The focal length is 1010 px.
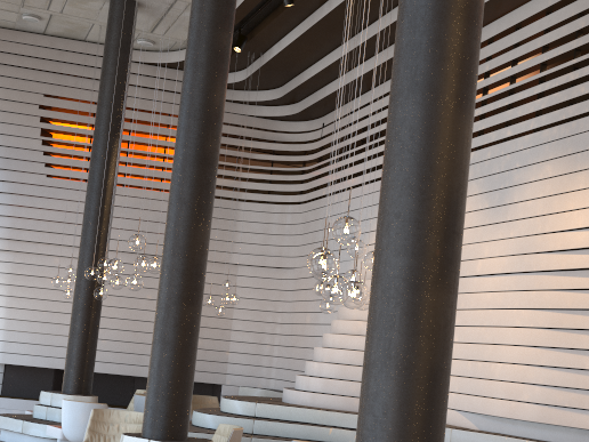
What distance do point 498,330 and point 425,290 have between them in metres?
6.16

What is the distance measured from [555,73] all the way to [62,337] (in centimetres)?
963

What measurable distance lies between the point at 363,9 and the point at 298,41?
1756 millimetres

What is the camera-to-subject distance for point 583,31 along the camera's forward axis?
9.67 m

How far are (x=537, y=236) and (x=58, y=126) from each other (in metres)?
9.36

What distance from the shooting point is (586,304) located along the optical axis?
8.89 metres

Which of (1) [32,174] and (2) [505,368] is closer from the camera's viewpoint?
(2) [505,368]

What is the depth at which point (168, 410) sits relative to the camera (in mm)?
8132

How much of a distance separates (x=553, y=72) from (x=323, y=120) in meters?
6.94

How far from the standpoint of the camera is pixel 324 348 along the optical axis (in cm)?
1210

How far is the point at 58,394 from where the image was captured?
13.0 m

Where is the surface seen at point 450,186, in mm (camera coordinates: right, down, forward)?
(652, -143, 4185)

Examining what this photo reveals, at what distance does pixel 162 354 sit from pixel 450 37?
15.4 ft

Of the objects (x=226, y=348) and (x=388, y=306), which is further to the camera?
(x=226, y=348)

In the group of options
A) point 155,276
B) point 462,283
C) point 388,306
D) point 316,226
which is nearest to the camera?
point 388,306

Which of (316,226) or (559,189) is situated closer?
(559,189)

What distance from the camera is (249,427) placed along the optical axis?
11.3 meters

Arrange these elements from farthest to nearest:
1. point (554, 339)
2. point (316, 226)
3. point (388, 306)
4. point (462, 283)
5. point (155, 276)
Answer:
1. point (155, 276)
2. point (316, 226)
3. point (462, 283)
4. point (554, 339)
5. point (388, 306)

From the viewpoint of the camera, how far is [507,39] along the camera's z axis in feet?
36.0

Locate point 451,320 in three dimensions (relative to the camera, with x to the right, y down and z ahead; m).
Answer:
(0.66, 0.42, 4.17)

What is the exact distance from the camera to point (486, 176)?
10791 millimetres

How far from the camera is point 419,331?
4.08m

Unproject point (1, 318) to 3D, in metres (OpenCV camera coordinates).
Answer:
(-4.91, 1.65, 17.29)
